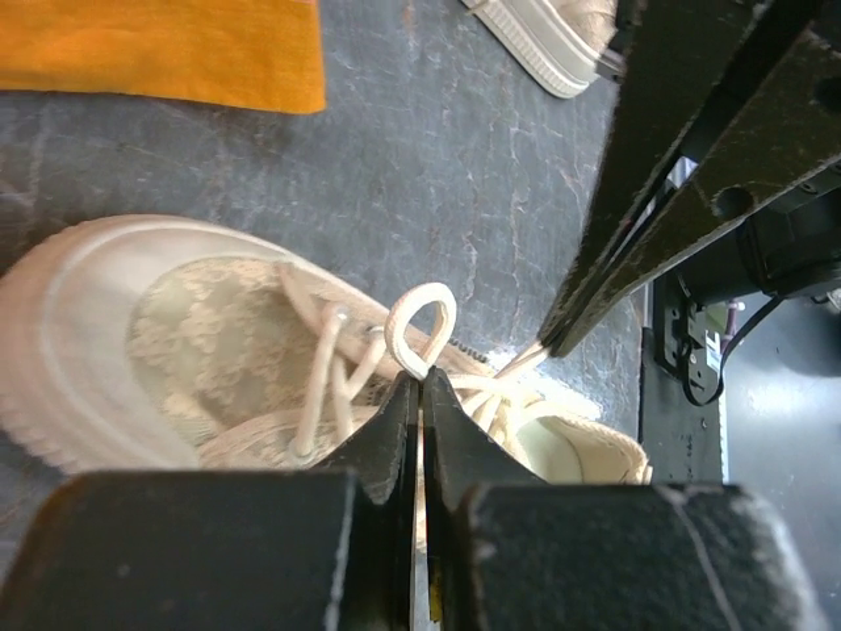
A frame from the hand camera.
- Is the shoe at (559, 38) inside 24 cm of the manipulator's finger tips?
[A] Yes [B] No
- [B]
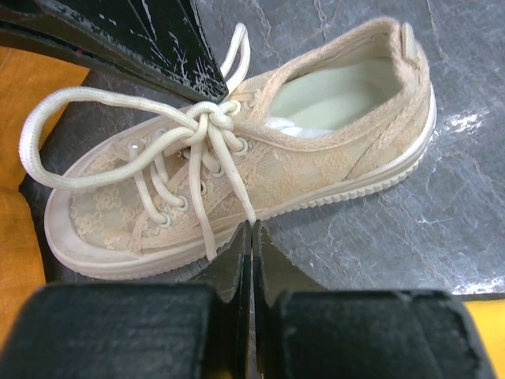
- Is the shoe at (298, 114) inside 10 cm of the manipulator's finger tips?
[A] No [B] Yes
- [B]
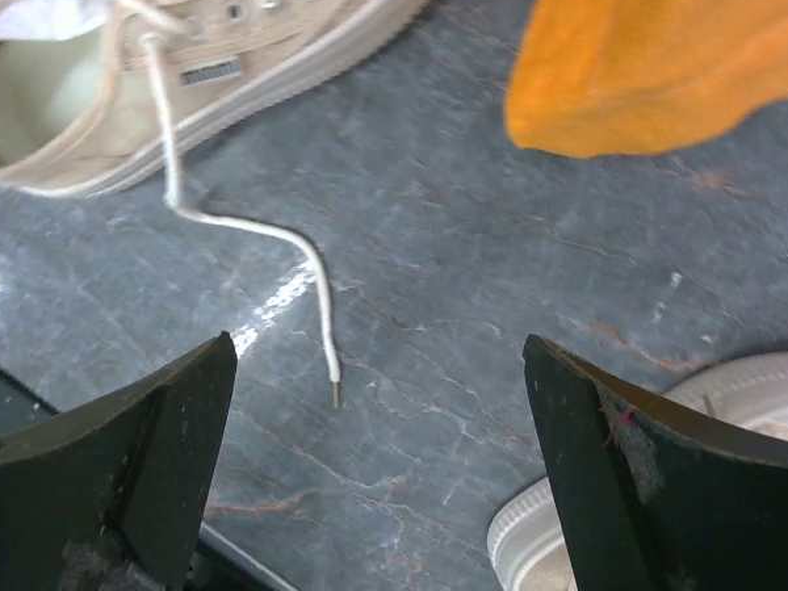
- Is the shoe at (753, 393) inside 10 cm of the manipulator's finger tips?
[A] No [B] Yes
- [A]
